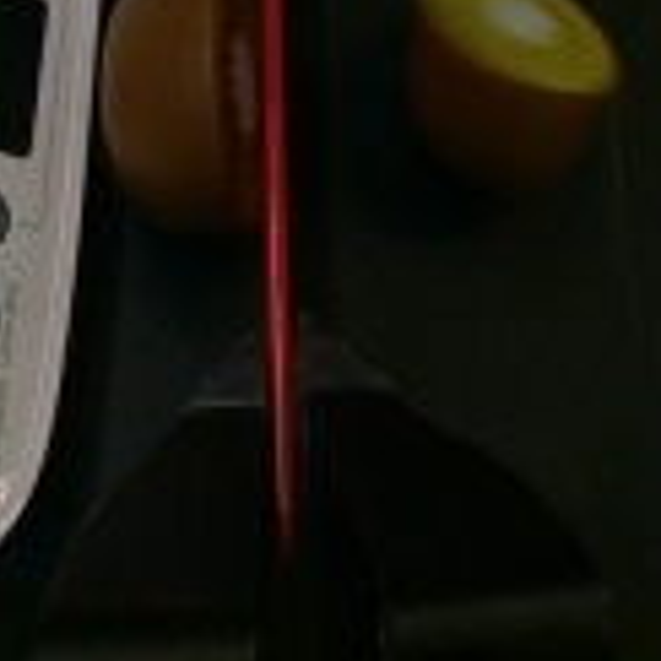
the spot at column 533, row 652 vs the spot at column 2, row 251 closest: The spot at column 533, row 652.
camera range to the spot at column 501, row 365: 0.192 m.
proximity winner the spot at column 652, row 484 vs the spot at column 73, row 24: The spot at column 73, row 24.
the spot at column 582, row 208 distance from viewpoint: 0.206 m.
